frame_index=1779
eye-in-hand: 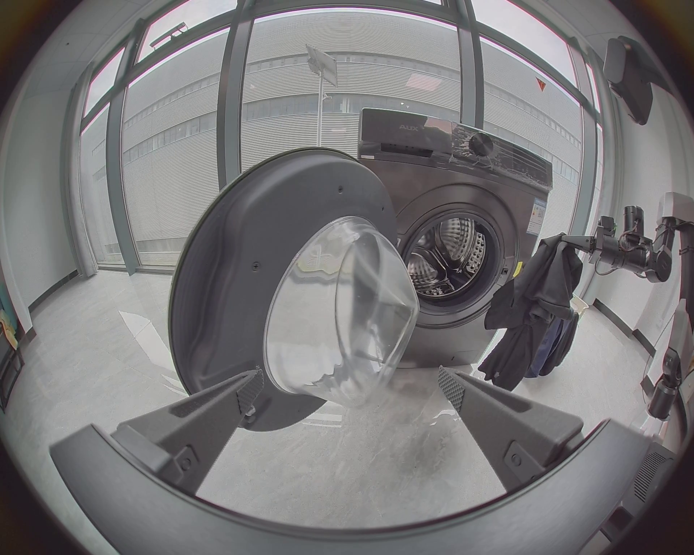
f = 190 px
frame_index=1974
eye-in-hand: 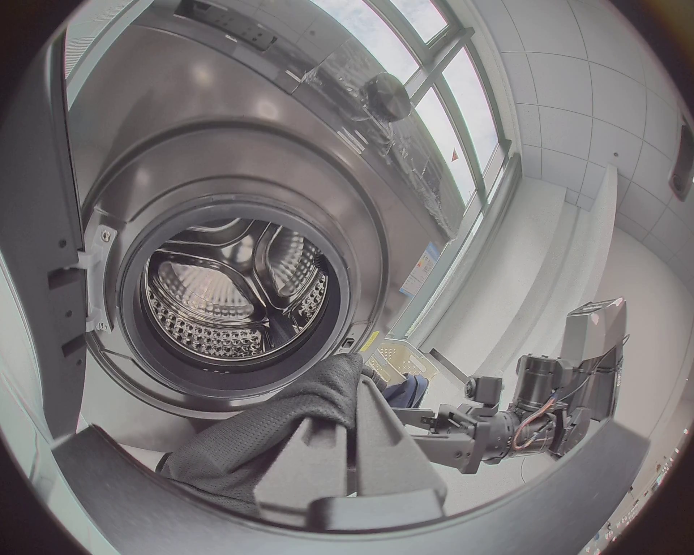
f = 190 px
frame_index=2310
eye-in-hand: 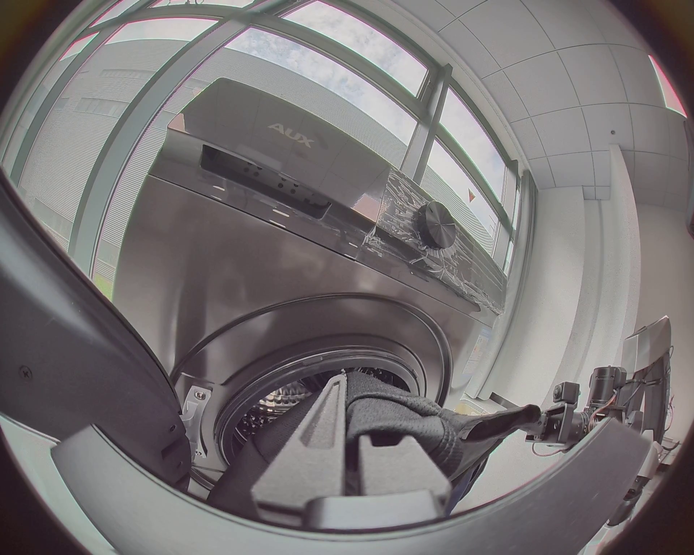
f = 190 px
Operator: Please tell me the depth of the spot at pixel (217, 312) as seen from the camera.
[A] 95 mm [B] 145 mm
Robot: [B]
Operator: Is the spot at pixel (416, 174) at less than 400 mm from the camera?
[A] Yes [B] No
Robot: [B]
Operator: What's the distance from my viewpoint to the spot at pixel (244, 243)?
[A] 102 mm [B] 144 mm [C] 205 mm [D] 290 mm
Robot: [B]
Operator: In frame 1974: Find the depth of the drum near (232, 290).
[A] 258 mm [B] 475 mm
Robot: [B]
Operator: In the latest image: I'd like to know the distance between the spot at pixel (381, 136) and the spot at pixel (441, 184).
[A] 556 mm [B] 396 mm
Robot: [A]
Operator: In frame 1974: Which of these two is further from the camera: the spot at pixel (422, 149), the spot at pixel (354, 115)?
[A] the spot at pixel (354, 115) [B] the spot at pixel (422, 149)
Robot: [B]
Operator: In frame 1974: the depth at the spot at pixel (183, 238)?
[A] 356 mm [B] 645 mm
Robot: [A]
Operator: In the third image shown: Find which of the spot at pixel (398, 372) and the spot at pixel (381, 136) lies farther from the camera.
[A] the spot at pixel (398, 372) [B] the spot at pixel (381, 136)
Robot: [B]
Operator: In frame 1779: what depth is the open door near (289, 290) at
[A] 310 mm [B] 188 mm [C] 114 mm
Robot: [B]
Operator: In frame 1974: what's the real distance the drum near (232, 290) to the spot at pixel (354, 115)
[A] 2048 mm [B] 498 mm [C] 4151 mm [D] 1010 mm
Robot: [B]
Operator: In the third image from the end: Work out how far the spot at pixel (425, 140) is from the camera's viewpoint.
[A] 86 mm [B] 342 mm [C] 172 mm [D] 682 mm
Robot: [B]
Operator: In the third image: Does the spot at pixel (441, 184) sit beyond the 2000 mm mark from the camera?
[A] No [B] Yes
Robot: [A]
